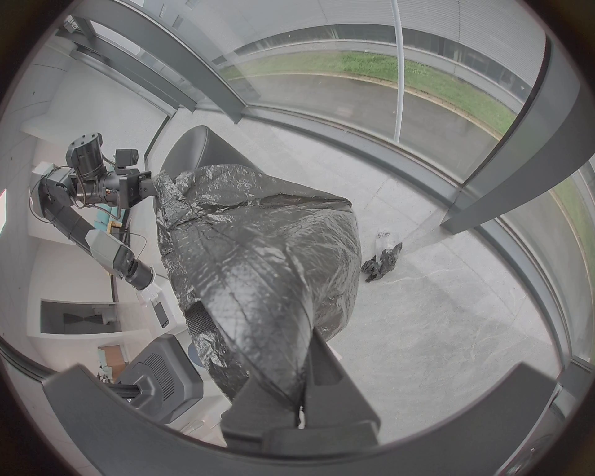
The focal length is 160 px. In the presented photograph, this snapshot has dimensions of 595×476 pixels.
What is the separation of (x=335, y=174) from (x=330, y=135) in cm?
19.2

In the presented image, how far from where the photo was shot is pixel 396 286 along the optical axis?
495 millimetres

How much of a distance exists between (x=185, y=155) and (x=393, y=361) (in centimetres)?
95.0

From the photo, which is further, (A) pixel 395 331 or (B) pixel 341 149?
(B) pixel 341 149

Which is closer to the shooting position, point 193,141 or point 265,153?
point 193,141

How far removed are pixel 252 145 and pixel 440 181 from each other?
3.249ft

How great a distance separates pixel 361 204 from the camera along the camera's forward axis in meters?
0.585

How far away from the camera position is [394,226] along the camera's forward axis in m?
0.523

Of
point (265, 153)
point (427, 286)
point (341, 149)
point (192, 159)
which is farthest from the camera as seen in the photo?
point (265, 153)

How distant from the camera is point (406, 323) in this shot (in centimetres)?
45.5

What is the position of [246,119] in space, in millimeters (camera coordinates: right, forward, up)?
(-383, 998, 901)

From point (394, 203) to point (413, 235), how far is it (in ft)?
0.450

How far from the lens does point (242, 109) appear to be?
38.13 inches

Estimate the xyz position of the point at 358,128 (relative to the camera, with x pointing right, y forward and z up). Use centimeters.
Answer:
(25.6, 57.1, 46.7)

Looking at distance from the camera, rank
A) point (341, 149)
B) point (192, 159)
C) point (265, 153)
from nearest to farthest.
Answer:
point (192, 159) < point (341, 149) < point (265, 153)

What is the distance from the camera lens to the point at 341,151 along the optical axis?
645 millimetres

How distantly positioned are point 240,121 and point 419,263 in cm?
142.1

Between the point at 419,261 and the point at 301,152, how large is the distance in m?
0.695

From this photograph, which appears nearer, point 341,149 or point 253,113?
point 341,149

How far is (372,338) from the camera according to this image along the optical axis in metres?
0.495

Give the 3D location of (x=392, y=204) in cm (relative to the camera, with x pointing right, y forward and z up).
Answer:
(35.0, 53.3, 12.8)

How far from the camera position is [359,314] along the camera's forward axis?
1.747ft

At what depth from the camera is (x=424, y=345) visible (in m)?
0.409
